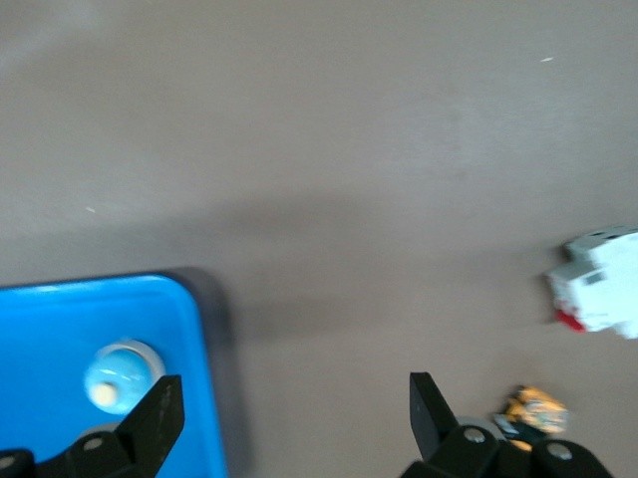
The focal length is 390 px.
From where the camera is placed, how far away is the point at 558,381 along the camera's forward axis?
333 millimetres

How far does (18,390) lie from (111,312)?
13.6 cm

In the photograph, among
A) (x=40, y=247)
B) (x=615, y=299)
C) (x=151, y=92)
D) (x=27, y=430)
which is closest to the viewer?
(x=615, y=299)

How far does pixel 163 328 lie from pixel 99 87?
222 millimetres

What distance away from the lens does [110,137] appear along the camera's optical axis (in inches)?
13.34

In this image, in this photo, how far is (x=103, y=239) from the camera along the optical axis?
0.353m

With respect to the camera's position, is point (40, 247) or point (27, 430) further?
point (27, 430)

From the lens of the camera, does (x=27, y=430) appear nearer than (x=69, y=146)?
No

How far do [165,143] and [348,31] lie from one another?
180mm

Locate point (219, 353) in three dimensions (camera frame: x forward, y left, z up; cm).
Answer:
(35.9, 9.5, -10.5)

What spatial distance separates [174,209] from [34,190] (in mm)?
136

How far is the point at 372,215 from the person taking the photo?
327 millimetres

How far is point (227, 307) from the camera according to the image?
0.351 meters

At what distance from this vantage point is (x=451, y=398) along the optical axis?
0.344 m

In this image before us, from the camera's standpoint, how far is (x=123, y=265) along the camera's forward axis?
1.164 feet

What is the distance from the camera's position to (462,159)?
31.4cm

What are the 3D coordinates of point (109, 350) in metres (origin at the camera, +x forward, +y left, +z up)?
(0.353, 0.196, -0.101)
